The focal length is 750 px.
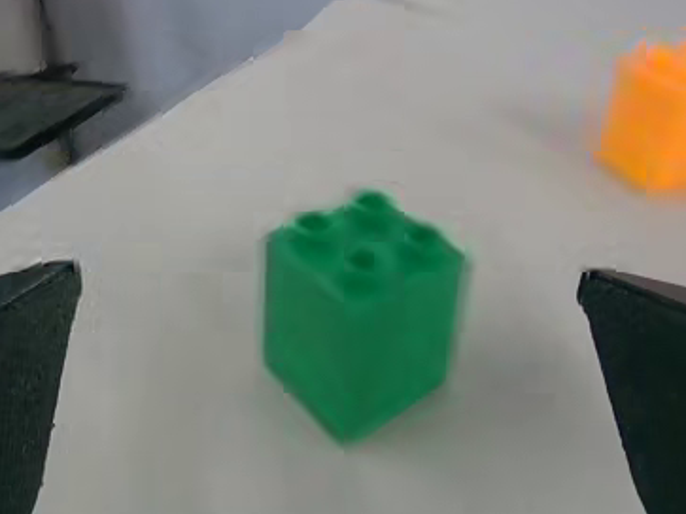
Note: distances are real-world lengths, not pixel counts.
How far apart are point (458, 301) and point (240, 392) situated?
55 mm

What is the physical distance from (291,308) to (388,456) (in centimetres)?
3.8

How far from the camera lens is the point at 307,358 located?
0.167 meters

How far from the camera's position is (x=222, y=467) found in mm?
158

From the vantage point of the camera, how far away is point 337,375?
157 mm

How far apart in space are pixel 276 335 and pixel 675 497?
0.108 m

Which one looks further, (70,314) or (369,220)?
(369,220)

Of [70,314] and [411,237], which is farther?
[411,237]

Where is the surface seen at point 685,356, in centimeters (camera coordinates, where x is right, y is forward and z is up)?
(3.6, 8.2, -1.0)

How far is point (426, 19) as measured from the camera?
41.5cm

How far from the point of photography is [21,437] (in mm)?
78

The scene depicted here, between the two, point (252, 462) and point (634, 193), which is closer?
point (252, 462)

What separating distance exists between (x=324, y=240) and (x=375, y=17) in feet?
0.935

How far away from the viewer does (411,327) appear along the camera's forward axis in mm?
161

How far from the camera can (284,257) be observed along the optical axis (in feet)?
0.541

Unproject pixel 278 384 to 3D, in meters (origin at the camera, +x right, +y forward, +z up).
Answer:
(-0.016, 0.179, -0.031)

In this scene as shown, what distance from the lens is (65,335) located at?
0.095 metres
